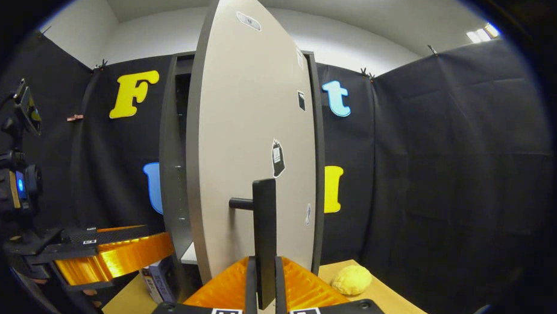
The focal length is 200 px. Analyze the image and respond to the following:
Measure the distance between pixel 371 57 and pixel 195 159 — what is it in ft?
5.530

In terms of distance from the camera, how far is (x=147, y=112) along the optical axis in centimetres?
75.7

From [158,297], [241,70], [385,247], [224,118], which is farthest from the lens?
[385,247]

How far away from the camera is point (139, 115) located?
2.440ft

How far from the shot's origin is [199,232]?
0.398 feet

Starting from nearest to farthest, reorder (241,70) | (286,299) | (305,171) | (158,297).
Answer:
(286,299) → (241,70) → (305,171) → (158,297)

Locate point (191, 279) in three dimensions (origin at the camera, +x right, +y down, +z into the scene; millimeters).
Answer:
(-256, 413, 422)

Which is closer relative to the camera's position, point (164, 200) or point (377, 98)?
point (164, 200)

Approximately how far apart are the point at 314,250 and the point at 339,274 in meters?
0.343

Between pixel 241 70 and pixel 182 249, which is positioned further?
pixel 182 249

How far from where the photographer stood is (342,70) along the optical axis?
114.9 cm

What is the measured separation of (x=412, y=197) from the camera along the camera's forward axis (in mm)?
868

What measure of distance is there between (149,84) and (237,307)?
3.550 ft

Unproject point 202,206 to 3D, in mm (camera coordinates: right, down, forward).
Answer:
(-54, 39, 124)

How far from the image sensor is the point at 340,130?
3.601 feet

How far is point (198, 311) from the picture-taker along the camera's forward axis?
52mm

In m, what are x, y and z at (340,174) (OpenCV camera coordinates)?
(0.367, 0.114, 1.084)

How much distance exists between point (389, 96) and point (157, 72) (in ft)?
4.511

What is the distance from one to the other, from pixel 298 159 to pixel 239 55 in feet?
0.708

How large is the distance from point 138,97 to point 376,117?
1.431 m

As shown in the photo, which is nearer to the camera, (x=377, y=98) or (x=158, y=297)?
(x=158, y=297)

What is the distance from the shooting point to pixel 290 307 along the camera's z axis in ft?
0.210

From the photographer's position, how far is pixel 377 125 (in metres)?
1.163
